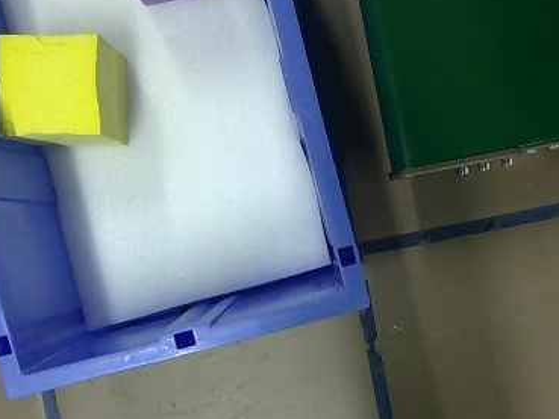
* **estimated depth of point (196, 391):** 20.2 inches
* **distance between the bin @ (185, 330) and the yellow block @ (62, 91):** 6.4 inches
* **the yellow block @ (62, 91) observed depth:** 16.6 inches
* **point (474, 52) → point (388, 124) length:** 2.7 inches
* **point (474, 52) distance to camera:** 16.8 inches
* **point (147, 260) camera depth:** 18.8 inches
